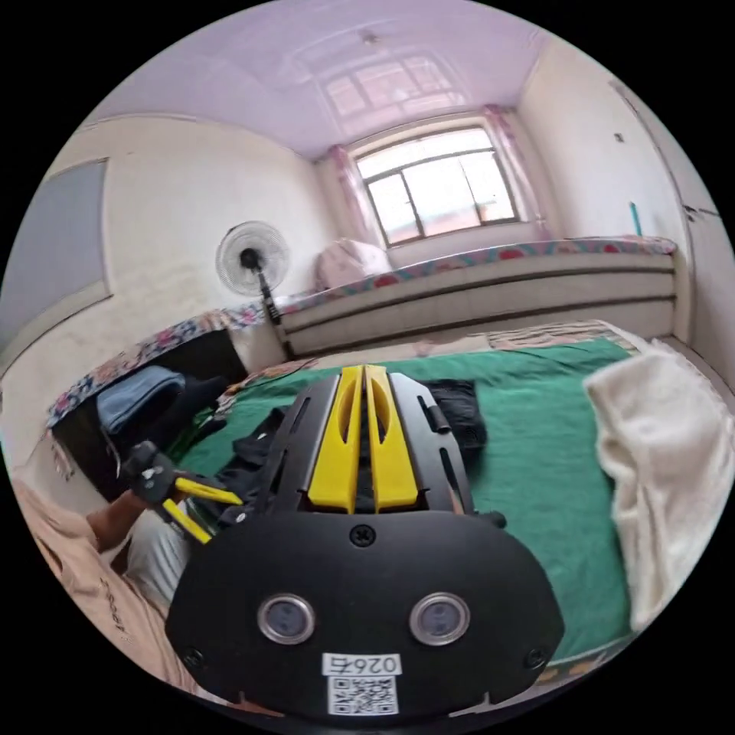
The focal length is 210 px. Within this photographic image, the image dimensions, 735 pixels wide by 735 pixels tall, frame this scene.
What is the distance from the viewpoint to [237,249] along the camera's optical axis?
1.10 m

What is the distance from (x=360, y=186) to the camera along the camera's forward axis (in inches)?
110.11

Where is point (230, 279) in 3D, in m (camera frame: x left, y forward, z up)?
(0.941, 1.197, 0.629)

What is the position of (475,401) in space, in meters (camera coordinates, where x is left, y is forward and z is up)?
(-0.259, 0.490, -0.071)

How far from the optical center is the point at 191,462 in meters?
0.62

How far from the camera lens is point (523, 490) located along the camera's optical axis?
0.870ft

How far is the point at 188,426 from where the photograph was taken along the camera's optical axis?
0.73 metres

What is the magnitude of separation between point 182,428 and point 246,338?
1079 mm

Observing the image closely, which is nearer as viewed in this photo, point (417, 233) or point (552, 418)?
point (552, 418)

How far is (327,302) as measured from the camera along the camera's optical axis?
5.328 feet

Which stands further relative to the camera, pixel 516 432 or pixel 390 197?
pixel 390 197

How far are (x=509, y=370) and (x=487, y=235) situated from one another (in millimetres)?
3122

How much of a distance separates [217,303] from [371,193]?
122.75 inches

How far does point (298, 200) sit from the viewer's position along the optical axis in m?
2.35

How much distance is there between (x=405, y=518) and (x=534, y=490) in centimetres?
36.2

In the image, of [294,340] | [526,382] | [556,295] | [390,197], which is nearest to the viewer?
[526,382]

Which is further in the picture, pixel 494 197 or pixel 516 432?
pixel 494 197

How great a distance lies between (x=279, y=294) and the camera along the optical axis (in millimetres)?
2055

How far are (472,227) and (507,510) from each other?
3.57 m

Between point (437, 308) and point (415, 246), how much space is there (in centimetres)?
221.5

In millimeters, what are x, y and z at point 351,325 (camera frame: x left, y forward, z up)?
(145, 1655, 365)

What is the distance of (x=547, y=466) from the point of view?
0.28 metres

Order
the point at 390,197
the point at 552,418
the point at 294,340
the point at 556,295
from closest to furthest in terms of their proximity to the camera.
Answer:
1. the point at 552,418
2. the point at 556,295
3. the point at 294,340
4. the point at 390,197
